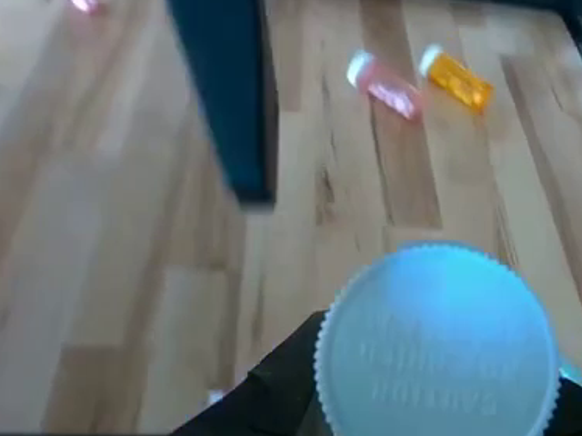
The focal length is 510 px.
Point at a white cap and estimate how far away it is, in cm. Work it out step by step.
Location: (438, 352)
Opposite edges: (330, 422), (545, 315)
Apparent size = √((545 - 330)² + (422 - 315)²) = 240 px
True size ≈ 2.9 cm
Distance from the camera = focal length × true size / apparent size = 510 × 2.9 / 240 = 6.2 cm
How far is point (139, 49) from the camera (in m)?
0.393
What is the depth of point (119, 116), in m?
0.351
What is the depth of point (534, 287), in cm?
33.1
